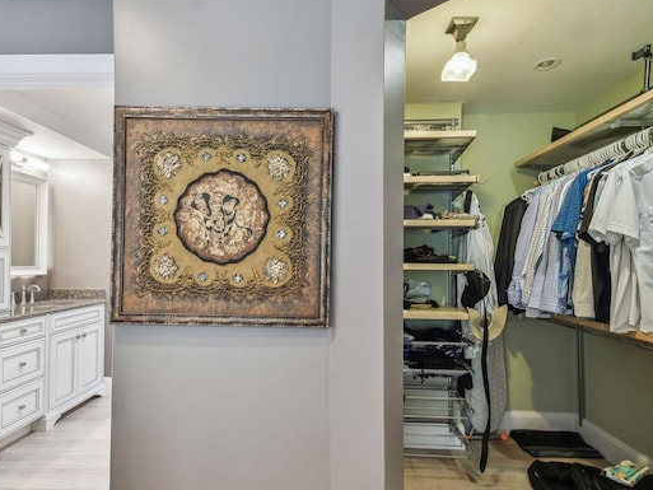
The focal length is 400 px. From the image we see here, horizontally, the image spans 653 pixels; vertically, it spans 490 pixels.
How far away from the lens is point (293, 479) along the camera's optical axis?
132 centimetres

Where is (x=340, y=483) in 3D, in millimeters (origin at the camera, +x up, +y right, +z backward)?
(-773, 44, -1299)

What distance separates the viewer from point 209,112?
1.32m

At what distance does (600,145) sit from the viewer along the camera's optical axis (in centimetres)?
259

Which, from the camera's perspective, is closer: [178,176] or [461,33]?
[178,176]

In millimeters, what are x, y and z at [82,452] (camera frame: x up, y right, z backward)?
(-1403, -1654, -2632)

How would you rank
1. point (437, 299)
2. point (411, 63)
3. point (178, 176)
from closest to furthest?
point (178, 176) < point (411, 63) < point (437, 299)

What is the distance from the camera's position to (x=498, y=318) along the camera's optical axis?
268 centimetres

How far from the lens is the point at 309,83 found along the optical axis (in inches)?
52.9

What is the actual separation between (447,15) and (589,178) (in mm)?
1107

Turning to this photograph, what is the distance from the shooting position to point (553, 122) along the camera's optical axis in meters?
3.14

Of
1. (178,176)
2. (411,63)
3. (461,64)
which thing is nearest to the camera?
(178,176)

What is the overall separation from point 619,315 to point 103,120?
355cm

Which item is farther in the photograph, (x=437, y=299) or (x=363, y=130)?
(x=437, y=299)

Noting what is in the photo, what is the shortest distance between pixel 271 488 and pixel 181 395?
1.41 feet

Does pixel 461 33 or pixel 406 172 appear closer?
pixel 461 33

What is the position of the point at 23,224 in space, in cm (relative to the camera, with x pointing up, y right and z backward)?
(19, -285, -368)

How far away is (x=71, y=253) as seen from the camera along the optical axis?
4039 mm

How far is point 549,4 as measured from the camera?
6.00ft

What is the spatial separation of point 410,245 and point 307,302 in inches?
73.1

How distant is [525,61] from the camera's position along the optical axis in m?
2.35

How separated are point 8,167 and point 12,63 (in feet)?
5.81

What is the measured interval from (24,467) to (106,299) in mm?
1830
